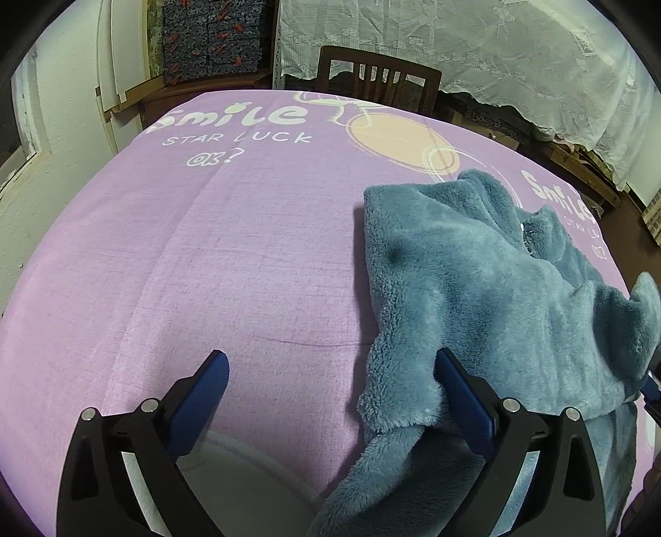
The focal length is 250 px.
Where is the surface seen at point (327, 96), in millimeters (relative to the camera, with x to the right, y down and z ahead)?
(-8, -297, 332)

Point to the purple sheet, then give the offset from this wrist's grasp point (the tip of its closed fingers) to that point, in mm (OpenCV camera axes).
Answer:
(206, 256), offset (-79, -50, 15)

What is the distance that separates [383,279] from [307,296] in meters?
0.043

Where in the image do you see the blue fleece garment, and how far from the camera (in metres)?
(487, 289), 0.110 metres

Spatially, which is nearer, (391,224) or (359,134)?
(391,224)

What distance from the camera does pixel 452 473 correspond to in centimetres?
7.6

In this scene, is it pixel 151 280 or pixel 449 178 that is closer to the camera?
pixel 151 280

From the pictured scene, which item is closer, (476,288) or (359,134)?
(476,288)

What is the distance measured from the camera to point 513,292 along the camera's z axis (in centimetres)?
10.8

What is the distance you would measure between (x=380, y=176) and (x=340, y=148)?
5.9 centimetres

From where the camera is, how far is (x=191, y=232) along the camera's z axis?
155mm

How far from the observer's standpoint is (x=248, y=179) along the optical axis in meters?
0.197

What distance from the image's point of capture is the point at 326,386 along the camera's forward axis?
0.368 feet

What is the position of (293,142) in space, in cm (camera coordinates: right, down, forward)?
(-4.2, -14.9, 24.3)

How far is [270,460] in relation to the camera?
0.087 metres

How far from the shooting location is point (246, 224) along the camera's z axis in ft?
0.542

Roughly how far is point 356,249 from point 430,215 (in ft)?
0.174

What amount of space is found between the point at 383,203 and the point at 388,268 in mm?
53

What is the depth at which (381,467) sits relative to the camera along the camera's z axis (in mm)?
76
